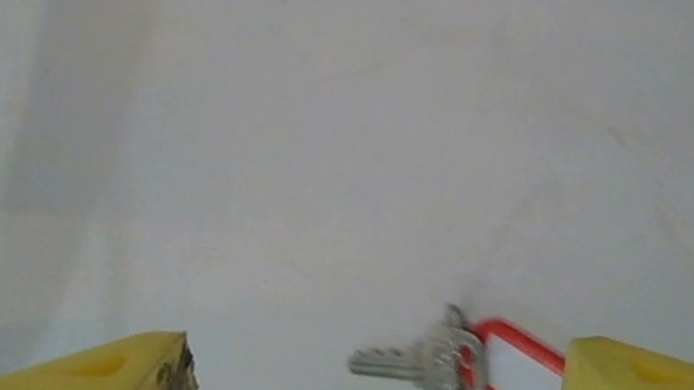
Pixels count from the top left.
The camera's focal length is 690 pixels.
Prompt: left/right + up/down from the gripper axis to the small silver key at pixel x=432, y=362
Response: Right 1.7 cm, down 8.6 cm.

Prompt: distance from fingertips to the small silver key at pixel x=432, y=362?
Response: 12.1 cm.

